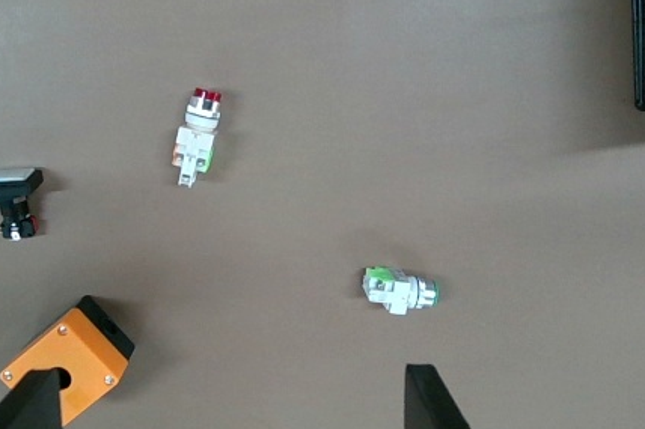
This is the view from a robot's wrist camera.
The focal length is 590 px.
Query: If this image were split down the middle into two tiles, which tile would lack the white cap near <12, 199>, right or left?
Result: right
Query: Would a person facing the camera need to reach to their left to get the white cap near <12, 199>?
Result: no
